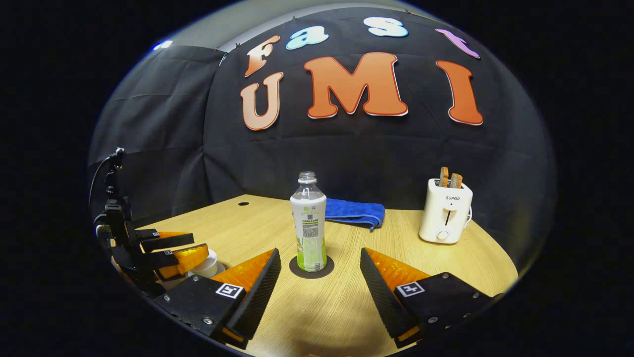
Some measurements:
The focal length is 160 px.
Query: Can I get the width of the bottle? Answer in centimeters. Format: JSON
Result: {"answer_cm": 4.6}
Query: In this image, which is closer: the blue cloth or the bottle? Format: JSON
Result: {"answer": "bottle"}
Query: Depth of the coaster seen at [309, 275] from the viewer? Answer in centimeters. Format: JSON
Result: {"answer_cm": 26.0}
